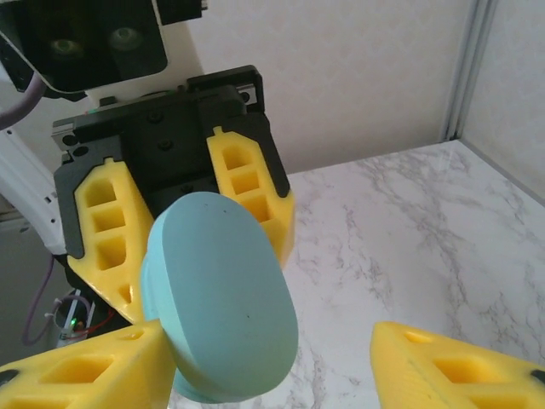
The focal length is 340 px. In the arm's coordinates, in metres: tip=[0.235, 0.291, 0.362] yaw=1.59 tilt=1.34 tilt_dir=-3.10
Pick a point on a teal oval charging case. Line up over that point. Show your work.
Teal oval charging case: pixel (215, 287)
Spot straight below the gripper: (273, 334)
Error right in the picture ≈ -0.014 m
Error up in the picture ≈ 0.005 m
Picture right, in the arm's axes = (cos(yaw), sin(yaw)) = (cos(1.59), sin(1.59)) = (-0.019, 1.000)
Picture up, in the arm's axes = (-sin(yaw), cos(yaw)) = (-1.000, -0.019)
Move = error right · picture right + error up · picture up = -0.014 · (-0.019, 1.000) + 0.005 · (-1.000, -0.019) = (-0.005, -0.014) m
Target = tip + move = (0.235, 0.291) + (-0.005, -0.014) = (0.230, 0.277) m
Length of the move = √((-0.005)² + (-0.014)²) = 0.015 m
Lined up before moving (within 0.02 m)? 0.015 < 0.02, so yes
